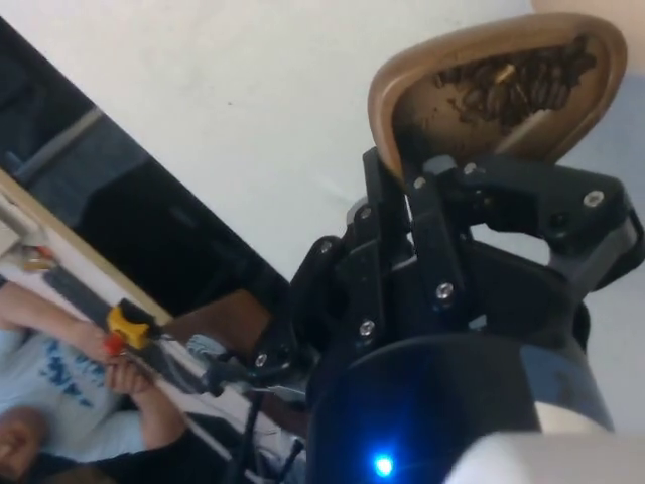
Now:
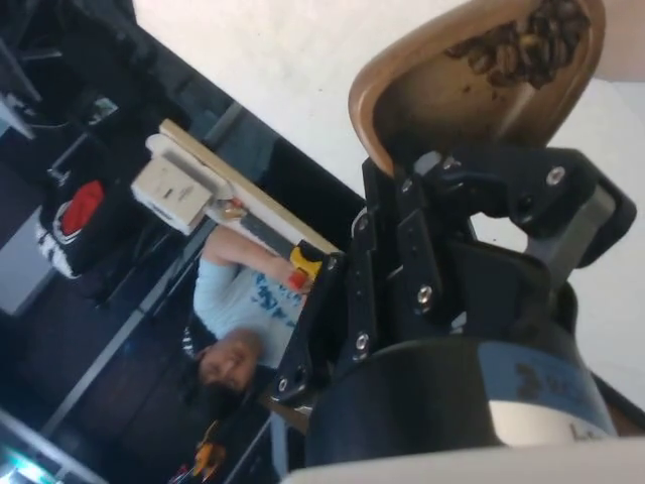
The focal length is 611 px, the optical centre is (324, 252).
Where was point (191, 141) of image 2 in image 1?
[2, 174]
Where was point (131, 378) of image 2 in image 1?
out of view
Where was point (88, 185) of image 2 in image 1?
out of view
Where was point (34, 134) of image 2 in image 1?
out of view
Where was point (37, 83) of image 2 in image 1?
out of view
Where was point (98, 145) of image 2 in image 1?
out of view
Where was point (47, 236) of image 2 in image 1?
out of view
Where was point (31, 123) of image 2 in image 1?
out of view
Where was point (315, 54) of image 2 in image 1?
[237, 61]
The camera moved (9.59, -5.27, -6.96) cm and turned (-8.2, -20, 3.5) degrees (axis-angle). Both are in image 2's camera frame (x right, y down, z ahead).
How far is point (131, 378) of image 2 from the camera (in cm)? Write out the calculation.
Same point in image 1: out of view, so can't triangulate
Depth by eye ≈ 429.6 cm
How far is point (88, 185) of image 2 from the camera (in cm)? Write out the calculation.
Same point in image 1: out of view, so can't triangulate
Depth by eye ≈ 250.9 cm
